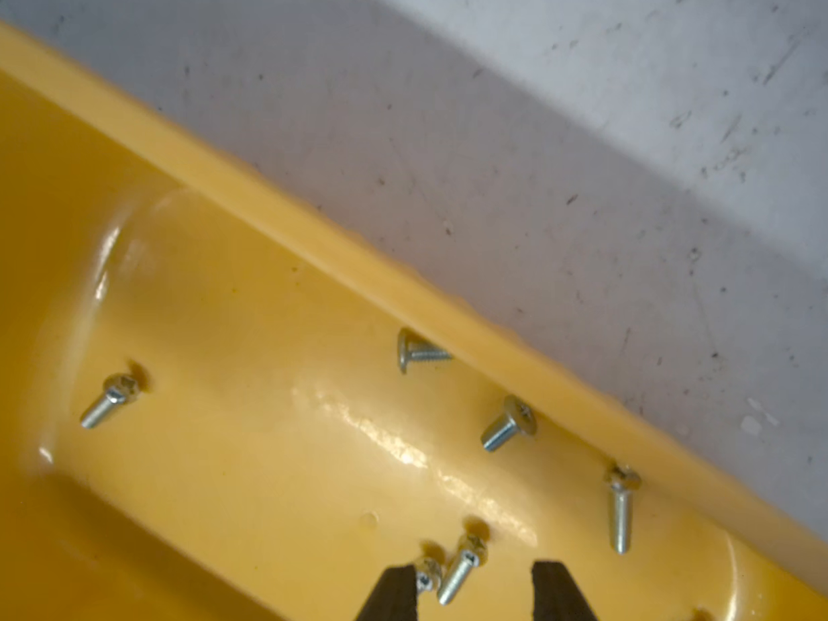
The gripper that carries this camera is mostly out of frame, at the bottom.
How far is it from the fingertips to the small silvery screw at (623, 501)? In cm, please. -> ~5.7 cm
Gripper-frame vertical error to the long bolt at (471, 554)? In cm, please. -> down by 3.2 cm
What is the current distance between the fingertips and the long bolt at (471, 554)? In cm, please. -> ~4.7 cm
